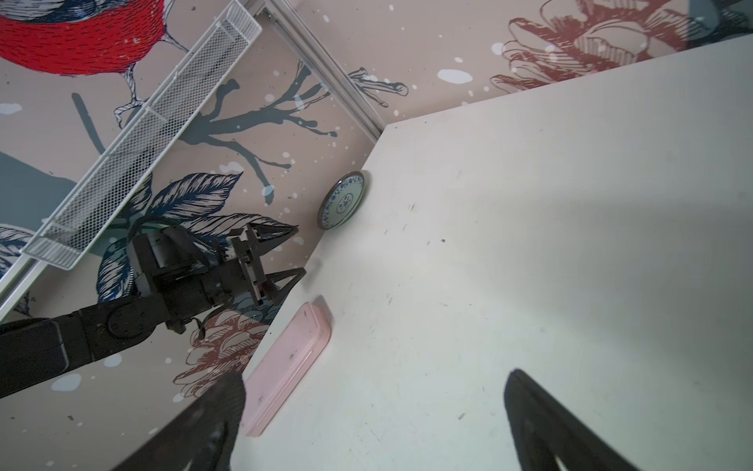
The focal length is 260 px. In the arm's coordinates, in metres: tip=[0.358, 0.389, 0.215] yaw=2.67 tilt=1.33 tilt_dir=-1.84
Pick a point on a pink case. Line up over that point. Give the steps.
Pink case: pixel (291, 355)
Where the gripper would land: (539, 451)
Error right in the picture ≈ -0.304 m
Error up in the picture ≈ 0.137 m
Picture right, in the arm's axes = (cos(yaw), sin(yaw)) = (cos(2.67), sin(2.67)) = (-0.891, 0.454)
Picture up, in the arm's axes = (-sin(yaw), cos(yaw)) = (-0.454, -0.891)
Move = error right × picture right + error up × picture up = -0.304 × (-0.891, 0.454) + 0.137 × (-0.454, -0.891) = (0.209, -0.260) m
Goal = tip + move = (0.358, 0.389) + (0.209, -0.260) = (0.567, 0.129) m
Length of the move = √(0.209² + (-0.260)²) = 0.334 m
Lined up already (within 0.02 m)? 0.334 ≥ 0.02, so no
